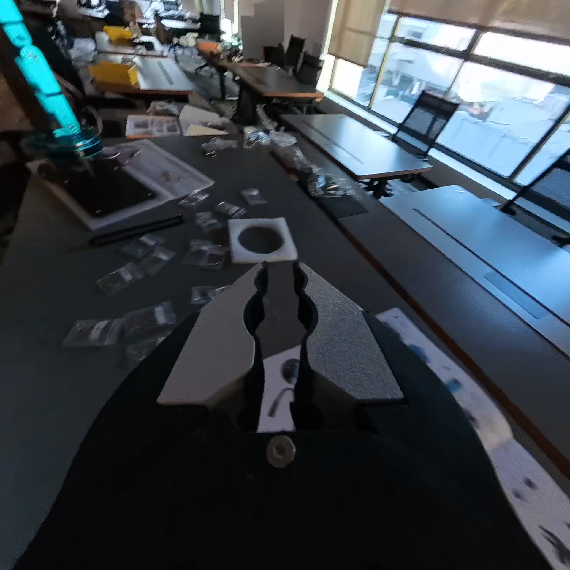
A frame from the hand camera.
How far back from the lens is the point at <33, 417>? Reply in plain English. The point at <33, 417> has a depth from the camera of 0.25 m.
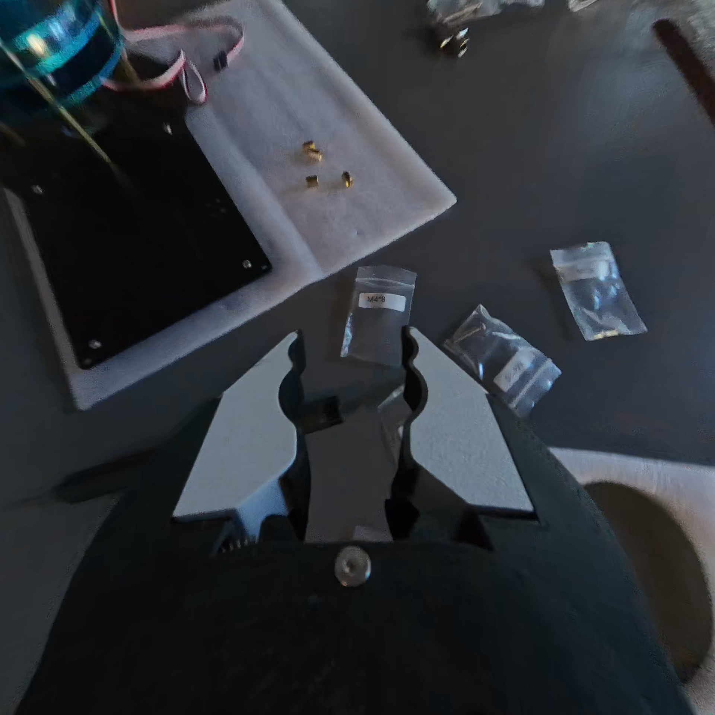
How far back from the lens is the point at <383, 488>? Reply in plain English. The point at <383, 488> has a depth from the camera of 0.17 m.
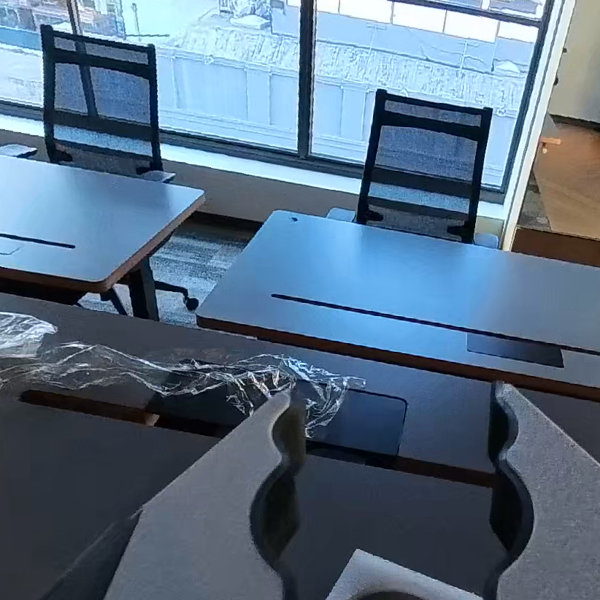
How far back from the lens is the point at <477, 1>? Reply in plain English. The point at <477, 1> has a depth from the camera of 3.20 m.
